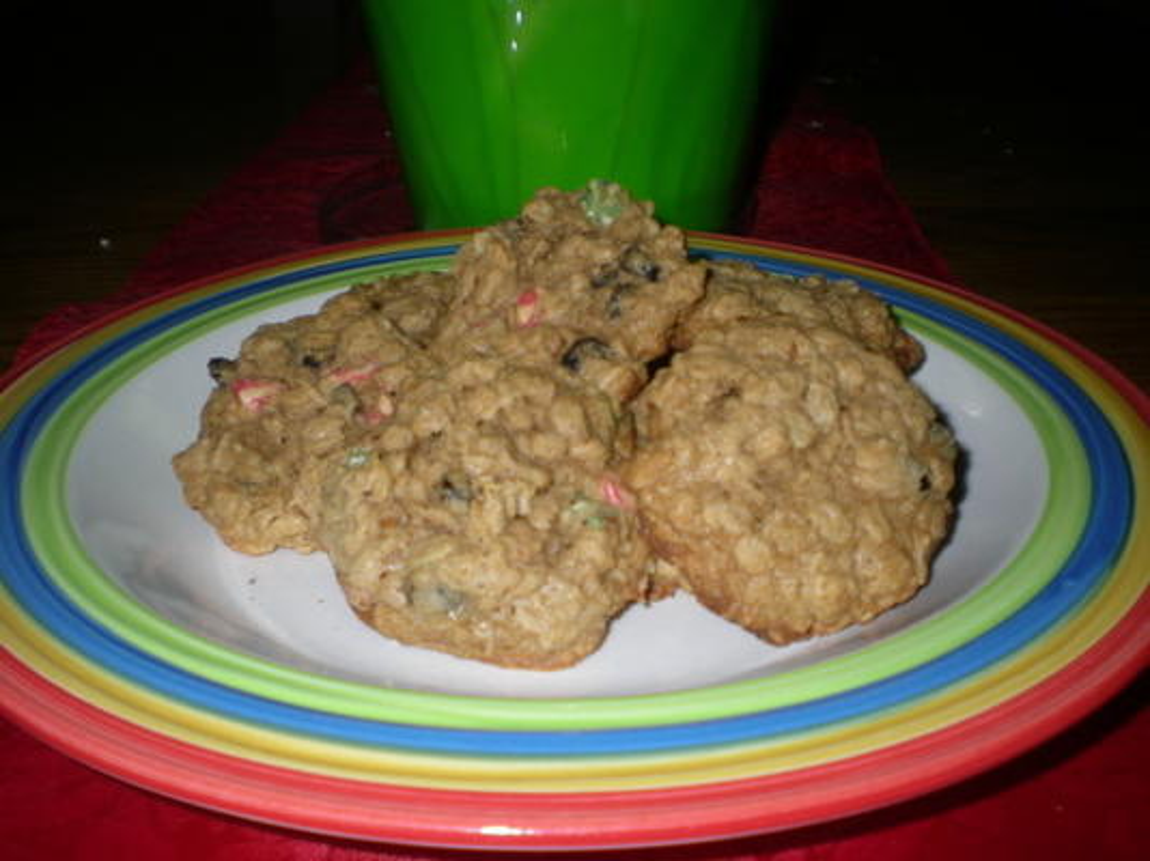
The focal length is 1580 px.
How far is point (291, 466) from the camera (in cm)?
35.7
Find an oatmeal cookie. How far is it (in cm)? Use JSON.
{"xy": [489, 515], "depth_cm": 31.2}
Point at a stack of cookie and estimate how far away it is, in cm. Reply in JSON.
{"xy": [582, 442], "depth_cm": 32.0}
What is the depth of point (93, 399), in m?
0.368
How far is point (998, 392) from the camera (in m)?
0.377
